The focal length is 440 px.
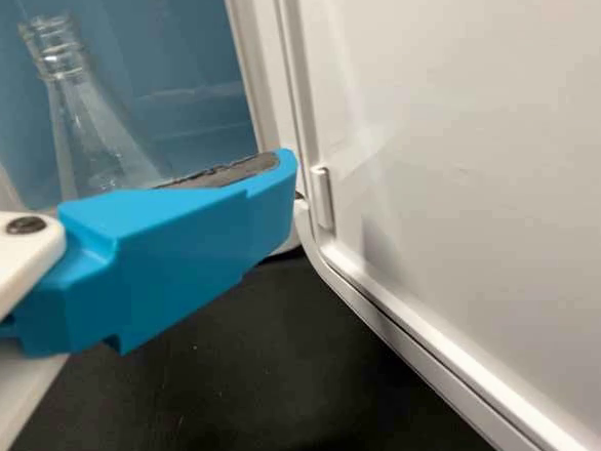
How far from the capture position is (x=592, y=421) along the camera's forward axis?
0.431 ft

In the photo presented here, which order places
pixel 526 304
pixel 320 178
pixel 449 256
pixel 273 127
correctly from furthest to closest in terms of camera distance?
1. pixel 273 127
2. pixel 320 178
3. pixel 449 256
4. pixel 526 304

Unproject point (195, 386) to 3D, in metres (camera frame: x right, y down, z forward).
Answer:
(-0.054, 0.083, 0.231)

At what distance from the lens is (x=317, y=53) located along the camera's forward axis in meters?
0.189

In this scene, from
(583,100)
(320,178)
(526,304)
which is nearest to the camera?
(583,100)

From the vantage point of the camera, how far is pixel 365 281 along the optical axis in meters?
0.221

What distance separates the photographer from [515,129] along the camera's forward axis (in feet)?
0.380

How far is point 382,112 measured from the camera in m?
0.164

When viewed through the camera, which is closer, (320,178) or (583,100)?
(583,100)

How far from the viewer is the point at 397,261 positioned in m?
0.195

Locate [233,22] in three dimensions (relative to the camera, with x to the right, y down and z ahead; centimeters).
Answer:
(-3.5, -10.5, 23.0)

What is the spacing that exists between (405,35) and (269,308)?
177 mm

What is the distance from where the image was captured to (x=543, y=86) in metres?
0.105

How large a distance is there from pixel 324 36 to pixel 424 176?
0.072 m

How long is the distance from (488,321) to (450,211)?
0.040 metres

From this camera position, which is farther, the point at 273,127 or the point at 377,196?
the point at 273,127

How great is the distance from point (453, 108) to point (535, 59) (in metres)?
0.030

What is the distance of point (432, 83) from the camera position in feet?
0.447

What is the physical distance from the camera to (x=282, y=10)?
19.0 cm

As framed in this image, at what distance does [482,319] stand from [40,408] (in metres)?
0.224

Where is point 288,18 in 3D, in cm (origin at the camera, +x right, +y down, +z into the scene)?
(-0.5, -8.8, 19.0)

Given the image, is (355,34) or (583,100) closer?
(583,100)

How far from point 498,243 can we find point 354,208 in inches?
3.26
